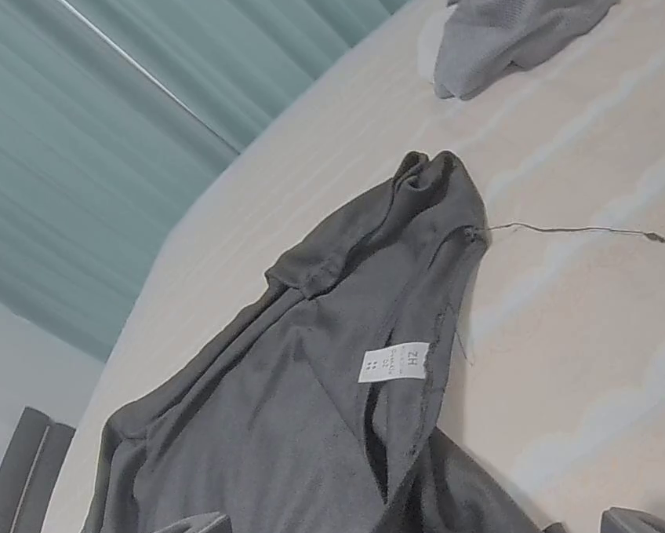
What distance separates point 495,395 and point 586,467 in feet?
0.16

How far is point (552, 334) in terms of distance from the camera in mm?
149

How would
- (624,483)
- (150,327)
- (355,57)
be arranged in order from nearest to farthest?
(624,483), (150,327), (355,57)

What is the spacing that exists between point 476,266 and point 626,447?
12.2 centimetres

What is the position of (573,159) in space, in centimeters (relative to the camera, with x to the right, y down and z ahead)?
(13.2, -6.3, 20.0)

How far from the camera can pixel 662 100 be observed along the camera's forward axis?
6.84 inches

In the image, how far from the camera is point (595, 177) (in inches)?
7.08

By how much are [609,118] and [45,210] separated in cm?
219.9

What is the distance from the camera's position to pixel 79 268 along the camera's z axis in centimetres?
197.1

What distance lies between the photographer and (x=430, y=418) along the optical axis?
0.16m

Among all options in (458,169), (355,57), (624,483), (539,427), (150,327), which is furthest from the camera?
(355,57)

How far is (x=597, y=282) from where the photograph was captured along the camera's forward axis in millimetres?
146

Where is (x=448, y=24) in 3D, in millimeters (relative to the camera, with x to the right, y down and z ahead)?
(104, -239, 360)

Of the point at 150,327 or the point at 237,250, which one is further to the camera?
the point at 150,327

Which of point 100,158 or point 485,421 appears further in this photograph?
point 100,158

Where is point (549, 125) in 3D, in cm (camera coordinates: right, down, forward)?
(13.6, -9.4, 23.3)

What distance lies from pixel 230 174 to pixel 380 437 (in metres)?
1.15

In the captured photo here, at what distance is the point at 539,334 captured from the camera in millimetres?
154

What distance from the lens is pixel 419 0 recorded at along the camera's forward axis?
963mm

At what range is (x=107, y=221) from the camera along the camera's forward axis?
5.977ft

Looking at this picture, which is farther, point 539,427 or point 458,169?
point 458,169

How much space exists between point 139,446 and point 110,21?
1.56 meters

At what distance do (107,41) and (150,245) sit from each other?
906 millimetres
